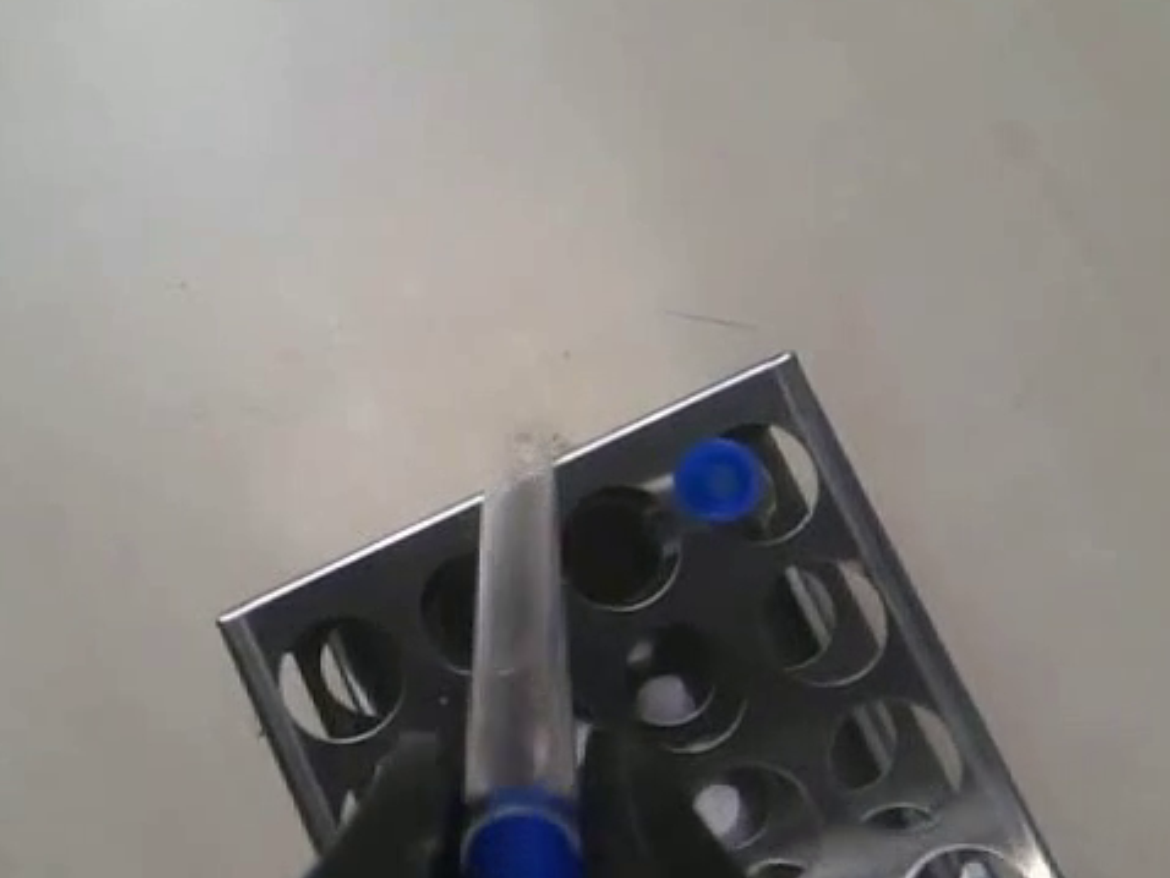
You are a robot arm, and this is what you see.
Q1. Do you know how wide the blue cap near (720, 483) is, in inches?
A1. Approximately 0.5 in

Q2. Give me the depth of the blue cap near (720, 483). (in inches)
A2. Approximately 6.8 in

